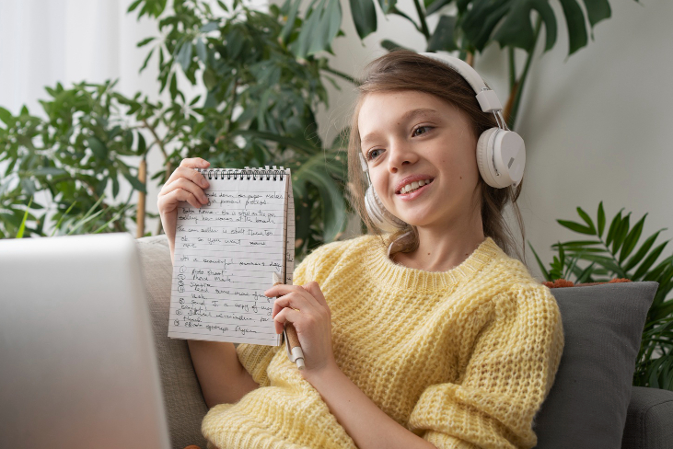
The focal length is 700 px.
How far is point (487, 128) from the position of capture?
1.19 meters

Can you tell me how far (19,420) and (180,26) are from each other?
2.58 metres

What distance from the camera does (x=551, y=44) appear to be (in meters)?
1.94

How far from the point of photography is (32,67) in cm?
238

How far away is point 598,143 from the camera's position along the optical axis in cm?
210

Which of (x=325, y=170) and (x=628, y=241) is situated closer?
(x=628, y=241)

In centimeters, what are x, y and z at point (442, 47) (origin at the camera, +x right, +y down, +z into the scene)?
(32, -54, 219)

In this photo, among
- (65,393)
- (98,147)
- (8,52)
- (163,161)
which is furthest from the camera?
(163,161)

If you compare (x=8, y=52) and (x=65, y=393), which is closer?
(x=65, y=393)

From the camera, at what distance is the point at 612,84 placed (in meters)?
2.08

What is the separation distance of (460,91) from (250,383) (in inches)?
23.2

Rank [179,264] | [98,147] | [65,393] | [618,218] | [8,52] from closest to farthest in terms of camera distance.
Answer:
1. [65,393]
2. [179,264]
3. [618,218]
4. [98,147]
5. [8,52]

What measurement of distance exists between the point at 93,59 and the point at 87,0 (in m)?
0.21

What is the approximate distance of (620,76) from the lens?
2.06m

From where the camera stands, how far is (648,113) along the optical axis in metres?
2.00

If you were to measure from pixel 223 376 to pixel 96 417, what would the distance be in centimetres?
59

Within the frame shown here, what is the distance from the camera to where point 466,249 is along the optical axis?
117 centimetres

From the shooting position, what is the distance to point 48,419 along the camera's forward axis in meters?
0.58

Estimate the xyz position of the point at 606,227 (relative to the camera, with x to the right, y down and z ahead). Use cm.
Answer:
(81, 1, 214)

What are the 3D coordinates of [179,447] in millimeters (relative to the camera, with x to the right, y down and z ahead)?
(-245, 350, 1072)

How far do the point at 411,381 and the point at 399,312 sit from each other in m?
0.12

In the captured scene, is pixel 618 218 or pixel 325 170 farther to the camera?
pixel 325 170

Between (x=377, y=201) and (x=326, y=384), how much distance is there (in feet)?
1.32
